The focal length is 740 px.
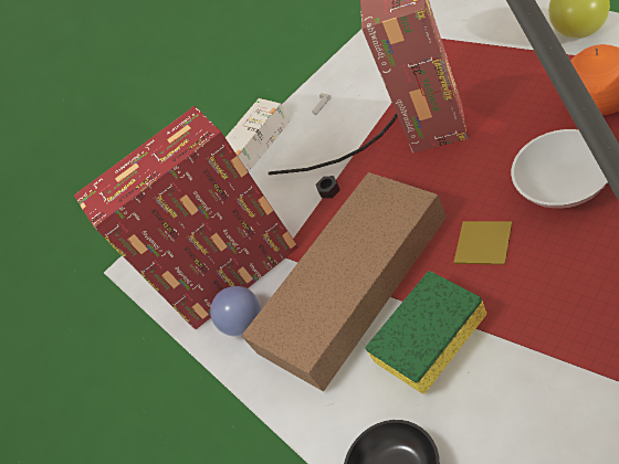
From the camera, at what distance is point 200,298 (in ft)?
2.841

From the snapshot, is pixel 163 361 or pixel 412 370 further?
pixel 163 361

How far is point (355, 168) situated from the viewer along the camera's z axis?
0.952 m

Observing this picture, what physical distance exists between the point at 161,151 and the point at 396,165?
30.0 cm

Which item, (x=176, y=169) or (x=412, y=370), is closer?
(x=412, y=370)

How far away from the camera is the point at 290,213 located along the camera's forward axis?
0.951 metres

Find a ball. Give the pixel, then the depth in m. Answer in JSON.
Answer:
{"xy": [234, 309], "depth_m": 0.819}

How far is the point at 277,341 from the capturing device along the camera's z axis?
0.776 meters

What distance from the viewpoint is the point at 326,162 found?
38.28 inches

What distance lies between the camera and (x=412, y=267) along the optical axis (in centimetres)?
82.0

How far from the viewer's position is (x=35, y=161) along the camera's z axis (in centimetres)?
254.5

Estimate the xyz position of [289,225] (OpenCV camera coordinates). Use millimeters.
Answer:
(-25, -8, 939)

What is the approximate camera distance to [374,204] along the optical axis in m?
0.842

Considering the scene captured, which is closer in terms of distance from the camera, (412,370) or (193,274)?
(412,370)

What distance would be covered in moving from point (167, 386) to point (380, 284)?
107.7 cm

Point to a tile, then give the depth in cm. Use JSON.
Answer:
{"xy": [483, 243], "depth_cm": 80.0}

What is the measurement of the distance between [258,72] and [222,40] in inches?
11.06

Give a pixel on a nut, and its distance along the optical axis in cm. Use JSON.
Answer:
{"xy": [326, 183], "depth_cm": 94.8}

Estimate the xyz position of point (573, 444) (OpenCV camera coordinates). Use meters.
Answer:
(0.231, 0.187, 0.638)

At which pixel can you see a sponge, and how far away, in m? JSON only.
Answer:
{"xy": [427, 330], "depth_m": 0.727}

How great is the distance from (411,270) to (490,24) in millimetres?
416
